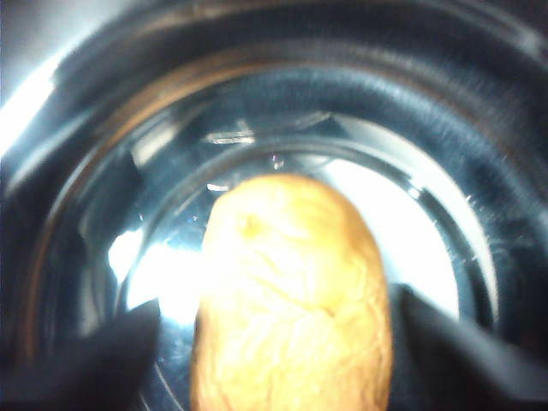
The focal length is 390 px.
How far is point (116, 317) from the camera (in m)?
0.10
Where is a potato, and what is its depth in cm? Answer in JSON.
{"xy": [294, 336], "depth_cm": 8.4}
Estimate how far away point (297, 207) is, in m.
0.09
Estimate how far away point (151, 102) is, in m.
0.11
